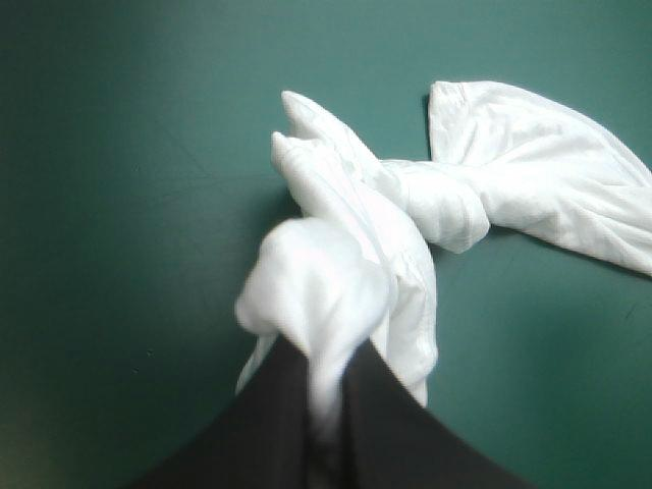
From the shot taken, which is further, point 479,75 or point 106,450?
point 479,75

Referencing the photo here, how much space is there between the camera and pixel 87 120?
0.37m

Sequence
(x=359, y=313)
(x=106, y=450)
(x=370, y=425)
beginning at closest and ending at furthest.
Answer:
(x=370, y=425), (x=359, y=313), (x=106, y=450)

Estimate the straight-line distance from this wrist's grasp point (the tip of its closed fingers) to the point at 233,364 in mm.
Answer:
247

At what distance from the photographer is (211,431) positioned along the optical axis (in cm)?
7.2

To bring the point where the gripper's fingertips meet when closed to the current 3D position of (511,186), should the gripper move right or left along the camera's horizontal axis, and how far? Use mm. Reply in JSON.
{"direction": "right", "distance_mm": 147}

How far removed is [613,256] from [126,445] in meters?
0.40

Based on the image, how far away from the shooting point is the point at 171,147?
37.8cm

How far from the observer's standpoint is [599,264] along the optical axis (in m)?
0.43

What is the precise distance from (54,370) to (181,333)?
0.08 metres

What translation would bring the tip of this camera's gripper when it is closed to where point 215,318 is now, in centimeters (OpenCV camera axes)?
(-7.6, 3.8, 23.4)

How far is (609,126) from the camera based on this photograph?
46.7 cm

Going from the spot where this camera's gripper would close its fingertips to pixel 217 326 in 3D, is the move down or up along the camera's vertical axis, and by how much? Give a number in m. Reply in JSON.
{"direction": "down", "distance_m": 0.043}

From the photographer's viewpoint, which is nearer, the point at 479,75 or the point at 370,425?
the point at 370,425

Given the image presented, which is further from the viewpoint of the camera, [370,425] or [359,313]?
[359,313]

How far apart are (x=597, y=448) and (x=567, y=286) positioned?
0.405 ft

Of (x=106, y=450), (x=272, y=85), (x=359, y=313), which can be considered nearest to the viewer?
(x=359, y=313)

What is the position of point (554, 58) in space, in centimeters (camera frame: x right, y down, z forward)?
(21.7, -15.0, 47.4)

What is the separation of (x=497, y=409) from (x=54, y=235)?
1.119 feet

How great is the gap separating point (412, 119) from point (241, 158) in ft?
0.48

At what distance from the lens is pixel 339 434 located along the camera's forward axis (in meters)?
0.09

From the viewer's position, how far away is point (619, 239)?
42.2 centimetres

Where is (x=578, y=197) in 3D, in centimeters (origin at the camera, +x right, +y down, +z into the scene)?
(21.3, -1.9, 42.3)

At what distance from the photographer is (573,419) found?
38.9cm

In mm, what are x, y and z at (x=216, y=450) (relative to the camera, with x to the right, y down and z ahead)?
(-14, 30, 67)

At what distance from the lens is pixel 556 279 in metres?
0.42

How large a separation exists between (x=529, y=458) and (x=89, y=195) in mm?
372
